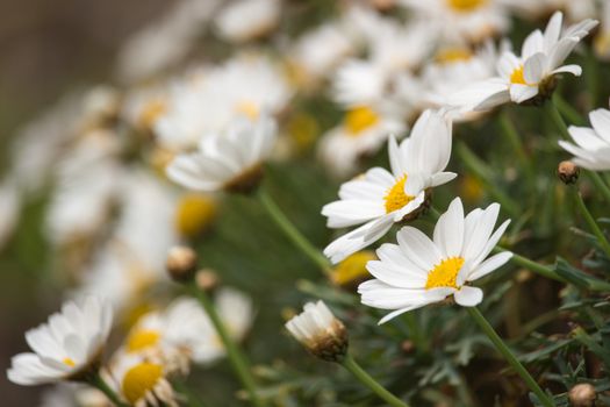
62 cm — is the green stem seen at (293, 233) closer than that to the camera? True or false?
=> true
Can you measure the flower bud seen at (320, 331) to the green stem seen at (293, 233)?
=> roughly 6.1 cm
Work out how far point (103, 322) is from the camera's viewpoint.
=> roughly 31.6 cm
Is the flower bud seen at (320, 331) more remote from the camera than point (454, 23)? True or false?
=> false
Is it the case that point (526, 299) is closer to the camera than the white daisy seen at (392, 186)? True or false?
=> false
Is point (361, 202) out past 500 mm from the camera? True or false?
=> false
